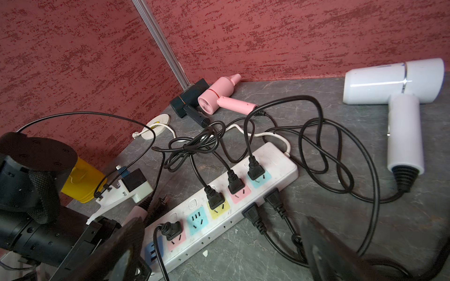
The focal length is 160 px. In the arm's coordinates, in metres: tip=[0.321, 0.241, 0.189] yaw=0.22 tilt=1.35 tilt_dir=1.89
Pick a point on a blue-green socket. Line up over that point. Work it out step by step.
Blue-green socket: at (197, 220)
Spot straight below the gripper: below the picture
Error right in the picture ≈ -0.106 m
Error up in the picture ≈ 0.077 m
Picture right, in the arm's axes = (cos(yaw), sin(yaw)) = (cos(0.22), sin(0.22)) = (0.976, 0.218)
Picture up, in the arm's axes = (-sin(yaw), cos(yaw)) = (-0.218, 0.976)
Move = error right * picture right + error up * picture up = -0.106 * (0.976, 0.218) + 0.077 * (-0.218, 0.976) = (-0.120, 0.052) m
Goal = tip + move = (0.321, 0.241) + (-0.120, 0.052) = (0.201, 0.293) m
Distance to move = sqrt((-0.120)^2 + 0.052^2) = 0.131 m
Lined up already (within 0.02 m)? 0.131 >= 0.02, so no
